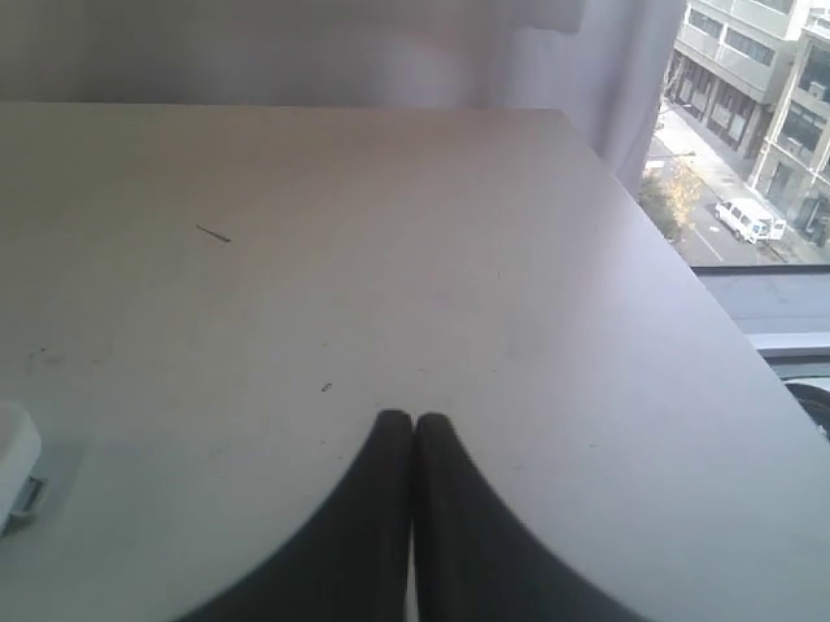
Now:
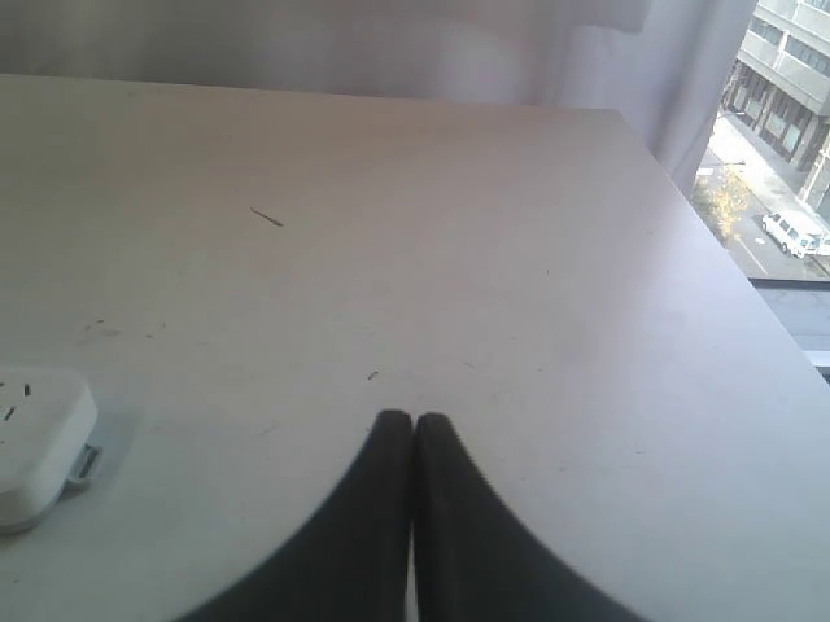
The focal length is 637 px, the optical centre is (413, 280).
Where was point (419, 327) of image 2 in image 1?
[369, 335]
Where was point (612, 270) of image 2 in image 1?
[558, 267]
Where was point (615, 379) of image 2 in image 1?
[562, 374]
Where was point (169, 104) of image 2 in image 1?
[111, 123]
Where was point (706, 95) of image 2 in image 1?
[645, 91]
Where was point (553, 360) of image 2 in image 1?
[501, 360]
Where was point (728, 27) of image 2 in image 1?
[662, 25]
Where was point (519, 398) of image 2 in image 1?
[469, 400]
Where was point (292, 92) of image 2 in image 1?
[237, 106]
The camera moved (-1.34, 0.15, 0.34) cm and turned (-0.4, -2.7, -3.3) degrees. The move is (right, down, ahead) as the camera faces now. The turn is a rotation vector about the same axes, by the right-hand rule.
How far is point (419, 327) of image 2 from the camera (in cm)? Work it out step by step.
Match in image 1: (369, 335)
Lens distortion: small
With the camera's turn undone = (369, 335) rotated by (0.4, 2.7, 3.3) degrees = (396, 329)
Disparity in x = 396 - 419 = -23 px
Pixels from centre = 396 - 413 = -17 px
Depth = (focal length · move right - pixels from centre · move ahead) / disparity = (637 · (-1.34) - (-17) · 0.34) / (-23) = (-853.58 - (-5.78)) / (-23) = -847.8 / (-23) = 36.9 cm
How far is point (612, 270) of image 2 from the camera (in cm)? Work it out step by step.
Match in image 1: (558, 267)
Lens distortion: small
With the camera's turn undone = (558, 267) rotated by (0.4, 2.7, 3.3) degrees = (591, 272)
Disparity in x = 591 - 612 = -21 px
Pixels from centre = 591 - 413 = 178 px
Depth = (focal length · move right - pixels from centre · move ahead) / disparity = (637 · (-1.34) - 178 · 0.34) / (-21) = (-853.58 - 60.52) / (-21) = -914.1 / (-21) = 43.5 cm
